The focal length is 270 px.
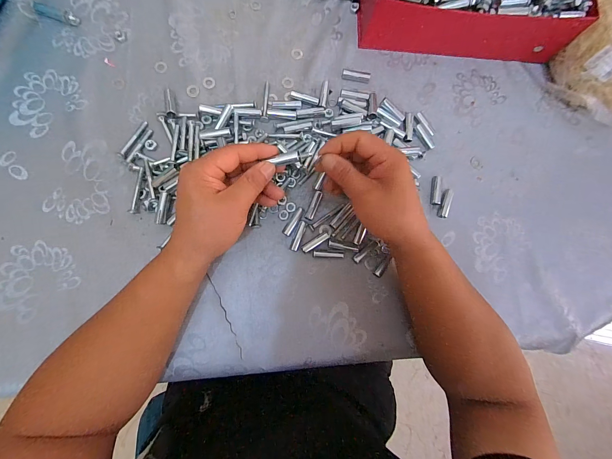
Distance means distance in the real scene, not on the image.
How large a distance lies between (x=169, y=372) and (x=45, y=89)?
38.1cm

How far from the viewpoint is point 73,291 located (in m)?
0.318

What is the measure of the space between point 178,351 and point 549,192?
21.48 inches

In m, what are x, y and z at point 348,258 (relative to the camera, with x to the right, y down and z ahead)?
(0.055, 0.037, 0.352)

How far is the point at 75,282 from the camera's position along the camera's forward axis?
32.0 cm

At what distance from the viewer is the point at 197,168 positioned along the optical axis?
0.244 metres

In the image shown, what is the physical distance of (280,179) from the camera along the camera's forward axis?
0.359 m

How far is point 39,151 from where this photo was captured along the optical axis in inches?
13.11

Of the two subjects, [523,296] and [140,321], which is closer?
[140,321]

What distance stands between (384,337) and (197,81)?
41.6 cm

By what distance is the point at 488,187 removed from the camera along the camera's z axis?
395mm

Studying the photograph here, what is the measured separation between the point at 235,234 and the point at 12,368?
0.976 ft

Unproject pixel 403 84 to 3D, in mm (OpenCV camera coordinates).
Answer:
(143, -212, 401)

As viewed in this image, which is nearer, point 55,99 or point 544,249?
point 55,99

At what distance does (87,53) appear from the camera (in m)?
0.354

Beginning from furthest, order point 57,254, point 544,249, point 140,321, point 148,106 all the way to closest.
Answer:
point 544,249, point 148,106, point 57,254, point 140,321

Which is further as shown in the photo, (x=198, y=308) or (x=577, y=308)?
(x=577, y=308)

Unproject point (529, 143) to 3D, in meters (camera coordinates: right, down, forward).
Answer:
(0.335, -0.128, 0.410)

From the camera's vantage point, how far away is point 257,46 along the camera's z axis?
38.2 cm

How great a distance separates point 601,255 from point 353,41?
0.474m

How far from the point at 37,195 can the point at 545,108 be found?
70.8 cm

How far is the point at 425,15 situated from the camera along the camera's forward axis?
35.9cm

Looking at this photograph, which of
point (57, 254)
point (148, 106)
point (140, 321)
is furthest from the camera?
point (148, 106)
